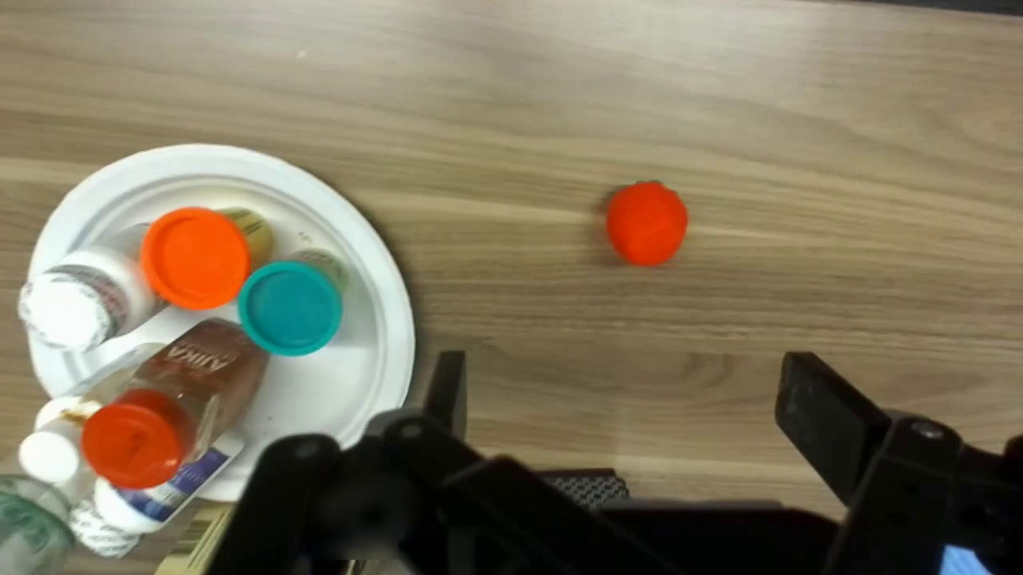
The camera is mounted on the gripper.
narrower than 2.3 cm, the teal-lidded cup at x=289, y=309?
1: Yes
2: No
2
Which is closer to where the photo was taken from, the red-capped bottle at x=179, y=400 or the white plate at x=399, y=319?
1: the red-capped bottle
2: the white plate
1
Based on this photo, what's the distance between the teal-lidded cup at x=289, y=309 and the red-capped bottle at x=179, y=400?
1: 11.0 cm
2: 6.4 cm
2
